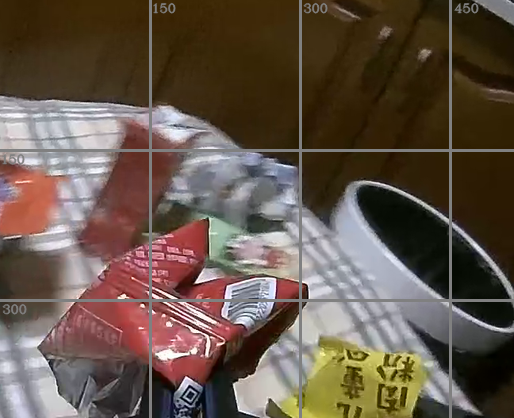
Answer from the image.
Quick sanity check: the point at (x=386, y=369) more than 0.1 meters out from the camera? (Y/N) Y
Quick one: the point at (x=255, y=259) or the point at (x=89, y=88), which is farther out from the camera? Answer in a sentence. Comparing how far the point at (x=89, y=88) and the point at (x=255, y=259) are from the camera, the farther is the point at (x=89, y=88).
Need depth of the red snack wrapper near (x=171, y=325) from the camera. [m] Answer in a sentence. In this image, the depth of the red snack wrapper near (x=171, y=325) is roughly 0.121 meters.
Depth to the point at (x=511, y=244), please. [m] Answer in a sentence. By my estimate, the point at (x=511, y=244) is 0.797 meters from the camera.
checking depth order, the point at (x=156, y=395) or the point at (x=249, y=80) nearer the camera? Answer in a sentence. Weighing the point at (x=156, y=395) against the point at (x=249, y=80) for camera distance, the nearer is the point at (x=156, y=395).
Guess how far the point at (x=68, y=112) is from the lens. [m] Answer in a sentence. Looking through the camera, the point at (x=68, y=112) is about 0.393 meters away.
